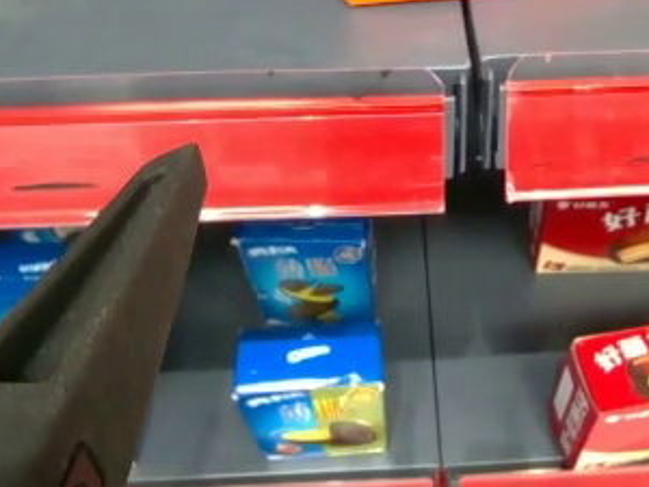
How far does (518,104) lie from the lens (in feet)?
0.71

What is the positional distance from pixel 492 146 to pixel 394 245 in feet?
1.42

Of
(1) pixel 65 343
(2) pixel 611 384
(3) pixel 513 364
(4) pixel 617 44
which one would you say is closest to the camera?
(1) pixel 65 343

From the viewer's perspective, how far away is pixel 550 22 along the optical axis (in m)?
0.22

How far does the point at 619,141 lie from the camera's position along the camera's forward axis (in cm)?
22.1

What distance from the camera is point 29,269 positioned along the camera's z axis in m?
0.55

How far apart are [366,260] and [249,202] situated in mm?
298

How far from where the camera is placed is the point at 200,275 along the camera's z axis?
2.182 feet

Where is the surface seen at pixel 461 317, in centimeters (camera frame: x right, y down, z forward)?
(12.1, 6.5, 61.5)

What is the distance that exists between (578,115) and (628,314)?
431 mm

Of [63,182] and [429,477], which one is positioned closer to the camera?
[63,182]

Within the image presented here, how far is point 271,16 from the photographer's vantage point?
0.787ft

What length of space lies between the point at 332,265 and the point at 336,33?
1.061 feet

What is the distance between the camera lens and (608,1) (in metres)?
0.23

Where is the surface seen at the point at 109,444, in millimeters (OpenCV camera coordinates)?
(-25, 24, 90)

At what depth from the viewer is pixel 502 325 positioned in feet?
1.99

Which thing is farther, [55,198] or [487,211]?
[487,211]

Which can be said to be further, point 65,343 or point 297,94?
point 297,94

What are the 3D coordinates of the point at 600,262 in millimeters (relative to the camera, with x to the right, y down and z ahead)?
(247, 18, 609)

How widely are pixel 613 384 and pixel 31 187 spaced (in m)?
0.38

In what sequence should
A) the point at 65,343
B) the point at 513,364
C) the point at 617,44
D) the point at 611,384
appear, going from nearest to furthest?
the point at 65,343 < the point at 617,44 < the point at 611,384 < the point at 513,364

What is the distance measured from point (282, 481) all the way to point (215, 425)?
0.07 meters

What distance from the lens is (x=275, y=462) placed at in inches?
22.34
